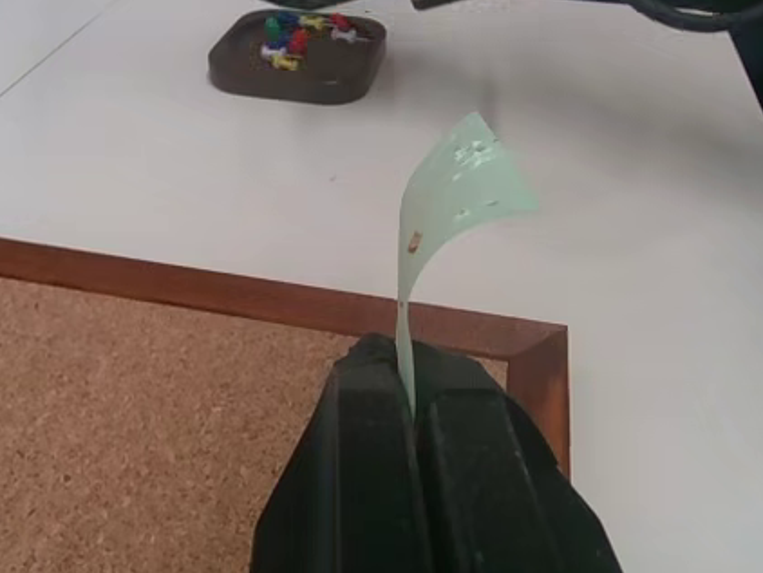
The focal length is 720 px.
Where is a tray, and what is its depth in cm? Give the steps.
Position in the image: (302, 71)
Endpoints: (210, 51), (382, 62)
Size in pixels = √((382 − 210)² + (62 − 51)²) = 172 px
Physical size ≈ 9.4 cm
Depth = focal length × physical size ÷ size in pixels = 720 × 9.4 ÷ 172 = 39.3 cm
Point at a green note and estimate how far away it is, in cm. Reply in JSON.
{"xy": [463, 201], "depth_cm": 9.7}
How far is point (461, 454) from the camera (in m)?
0.066
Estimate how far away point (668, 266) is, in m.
0.281
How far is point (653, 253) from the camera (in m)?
0.287
